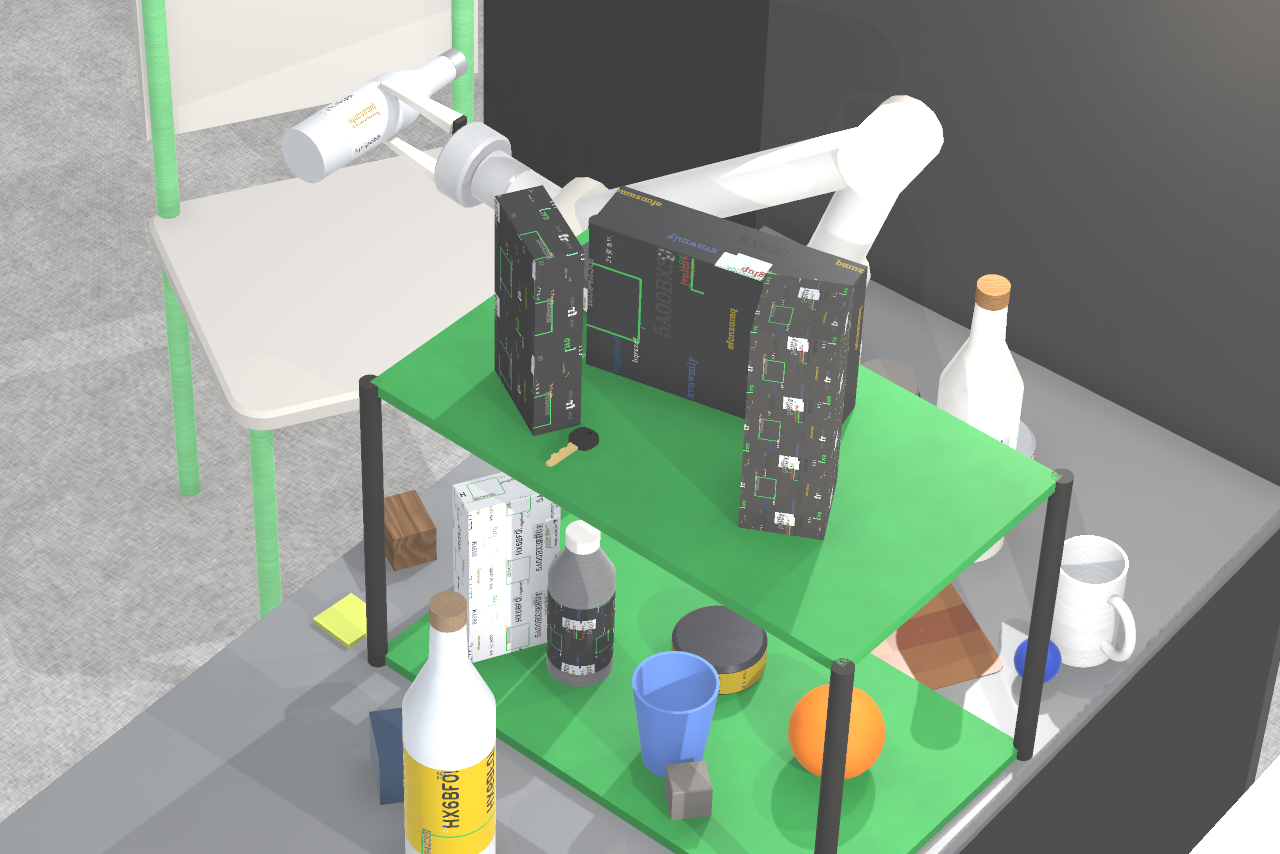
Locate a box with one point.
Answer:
[503, 562]

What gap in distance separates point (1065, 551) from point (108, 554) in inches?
68.15

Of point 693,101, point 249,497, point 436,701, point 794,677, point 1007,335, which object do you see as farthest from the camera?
point 249,497

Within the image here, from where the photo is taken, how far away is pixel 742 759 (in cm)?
306.8

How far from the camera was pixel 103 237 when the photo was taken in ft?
16.448

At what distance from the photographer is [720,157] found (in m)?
4.326

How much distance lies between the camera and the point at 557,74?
444.2 centimetres

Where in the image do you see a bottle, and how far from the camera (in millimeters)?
(581,609), 3065 millimeters

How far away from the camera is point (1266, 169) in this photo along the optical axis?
10.418 feet

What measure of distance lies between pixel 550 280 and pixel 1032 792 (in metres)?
1.272

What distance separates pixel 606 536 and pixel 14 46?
2369 mm

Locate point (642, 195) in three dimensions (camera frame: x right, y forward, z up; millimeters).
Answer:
(2, 2898, 190)

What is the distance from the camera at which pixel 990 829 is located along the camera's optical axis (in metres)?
3.929

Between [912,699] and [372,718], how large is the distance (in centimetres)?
48.0

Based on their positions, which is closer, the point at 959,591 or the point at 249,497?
the point at 959,591

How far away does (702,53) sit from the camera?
425.0 centimetres

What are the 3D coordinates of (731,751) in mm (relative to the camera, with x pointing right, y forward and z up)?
(80, 3075, -282)

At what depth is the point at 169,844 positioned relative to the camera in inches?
117.78

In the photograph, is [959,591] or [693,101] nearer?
[959,591]
